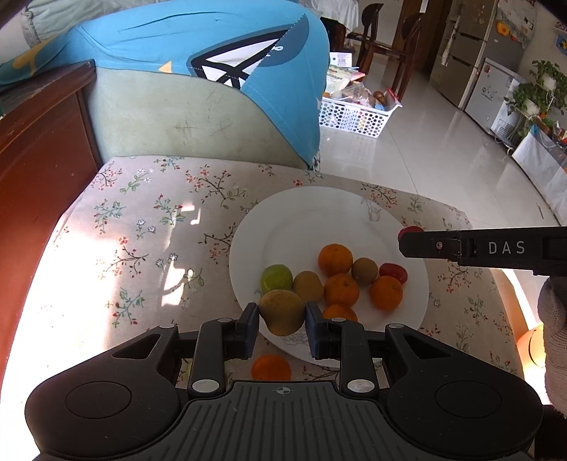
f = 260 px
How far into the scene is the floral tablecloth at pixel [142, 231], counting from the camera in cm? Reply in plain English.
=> It's roughly 25.7 centimetres from the lens.
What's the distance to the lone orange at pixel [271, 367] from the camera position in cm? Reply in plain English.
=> Estimated at 17.9 centimetres.
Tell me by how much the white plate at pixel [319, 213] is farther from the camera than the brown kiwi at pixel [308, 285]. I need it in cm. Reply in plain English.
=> The gap is 7.8 centimetres.
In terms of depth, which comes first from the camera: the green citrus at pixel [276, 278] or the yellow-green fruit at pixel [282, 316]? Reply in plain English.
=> The yellow-green fruit sits closer.
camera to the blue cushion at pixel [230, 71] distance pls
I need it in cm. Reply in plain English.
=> The blue cushion at pixel [230, 71] sits about 24.2 centimetres away.
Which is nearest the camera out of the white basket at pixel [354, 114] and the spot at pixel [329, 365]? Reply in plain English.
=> Closer: the spot at pixel [329, 365]
